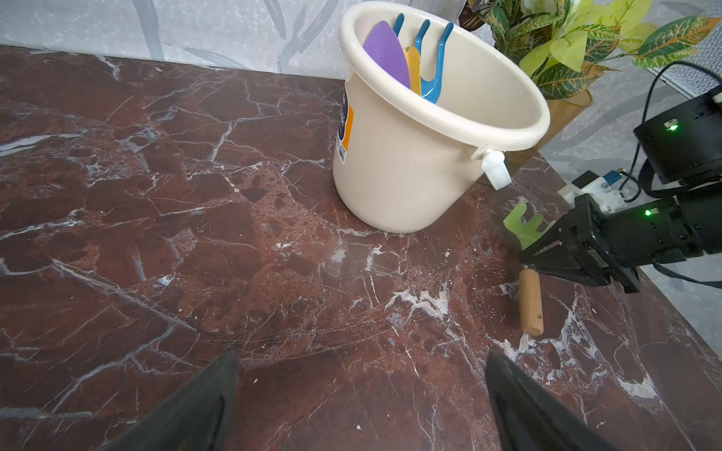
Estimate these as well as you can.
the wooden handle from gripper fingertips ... 0.30m
